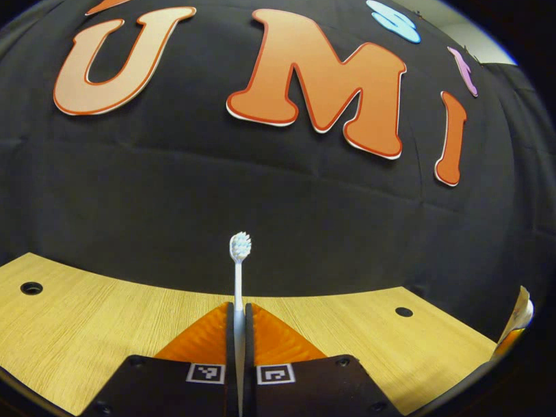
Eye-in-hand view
> Which one is closer to the lens, the point at [349, 245] or the point at [222, 158], in this image?
the point at [222, 158]
> How far back from the lens is the point at [97, 132]?
0.281m
> Distance from camera to the point at [289, 231]: does it exceed 1m?
nope
> Estimate how far from the lens the point at [253, 85] is.
0.347m
> which is deeper the point at [392, 137] or the point at [100, 217]
the point at [392, 137]
> Estimate the distance that separates the point at [97, 132] and the point at [392, 137].
0.612m
